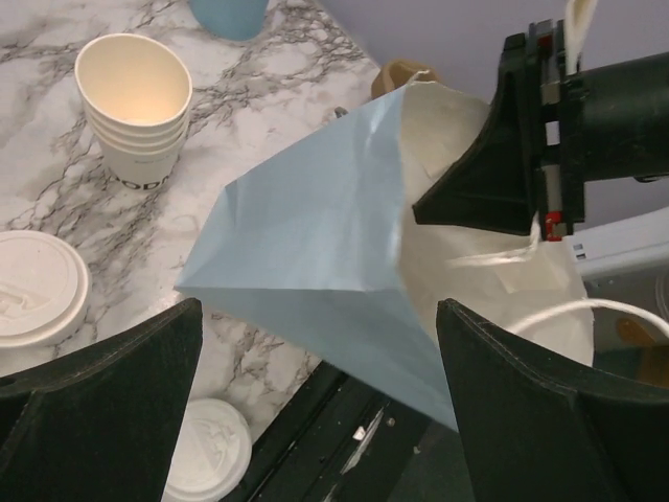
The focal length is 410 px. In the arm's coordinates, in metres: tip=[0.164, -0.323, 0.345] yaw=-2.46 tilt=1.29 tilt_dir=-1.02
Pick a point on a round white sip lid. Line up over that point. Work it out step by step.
Round white sip lid: pixel (45, 276)
Where the gripper would land: (203, 383)
Gap right in the image ≈ -0.136 m
Gap up in the image ≈ 0.061 m
Image right, in the arm's axes = (cos(yaw), sin(yaw)) = (cos(-2.46), sin(-2.46)) = (-0.777, -0.630)
Image up, in the arm's axes = (-sin(yaw), cos(yaw)) = (0.630, -0.777)
Move = gap right × image right + gap up × image up = -0.136 × (-0.777, -0.630) + 0.061 × (0.630, -0.777) = (0.144, 0.038) m
Goal = tip + move = (0.164, -0.323) + (0.144, 0.038) = (0.308, -0.285) m
Distance to move = √(0.144² + 0.038²) = 0.149 m
Lined up to begin with (within 0.02 m)? 0.149 ≥ 0.02, so no
